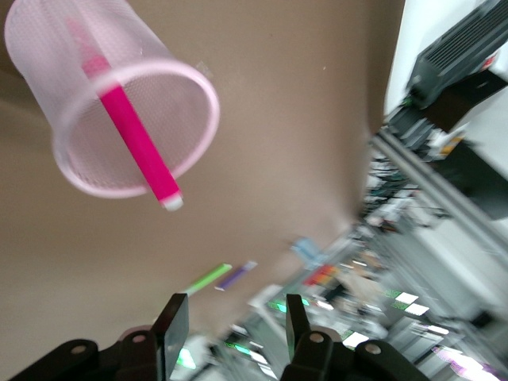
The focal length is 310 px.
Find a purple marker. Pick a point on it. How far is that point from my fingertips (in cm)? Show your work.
Where the fingertips would meet: at (237, 310), depth ≈ 16.4 cm
Purple marker: at (230, 281), depth ≈ 95.9 cm
Ahead = object depth - fingertip depth = 95.9 - 16.4 = 79.5 cm
Right of the fingertips ≈ -7.0 cm
Down from the fingertips ≈ 21.1 cm
Distance = √(ahead² + right² + down²) = √(79.5² + (-7.0)² + 21.1²) = 82.5 cm
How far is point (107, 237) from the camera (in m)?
0.387
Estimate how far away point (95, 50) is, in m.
0.140
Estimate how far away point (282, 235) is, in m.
0.943
